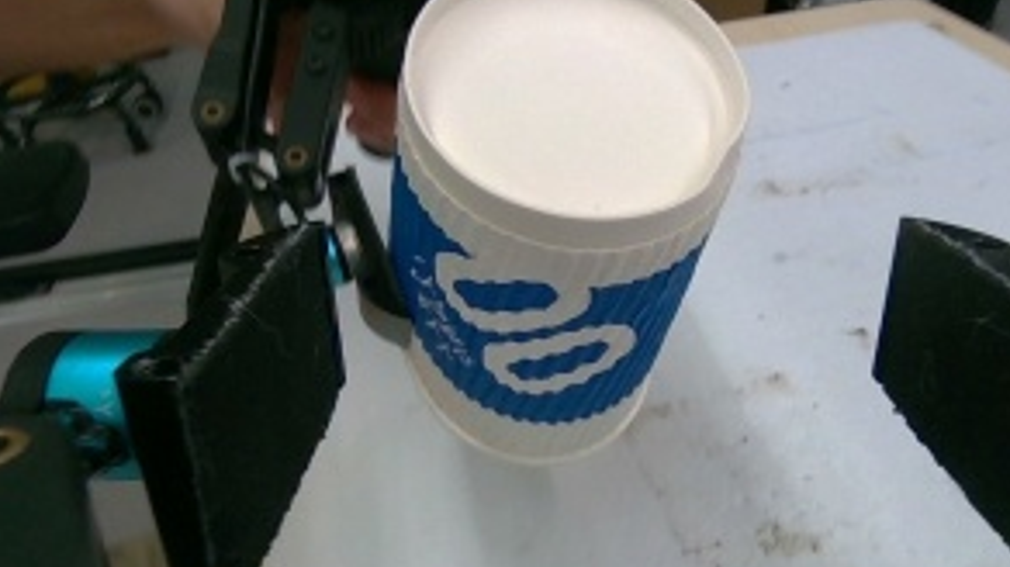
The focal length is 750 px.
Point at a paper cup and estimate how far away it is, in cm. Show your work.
Position in the image: (572, 98)
Edges: (395, 167), (701, 243)
Apparent size = sqrt((701 - 395)^2 + (243 - 167)^2) = 315 px
Real size ≈ 5.9 cm
Depth = focal length * real size / apparent size = 750 * 5.9 / 315 = 14.0 cm
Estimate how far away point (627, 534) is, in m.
0.27
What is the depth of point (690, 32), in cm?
14.7
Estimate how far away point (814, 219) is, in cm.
40.1
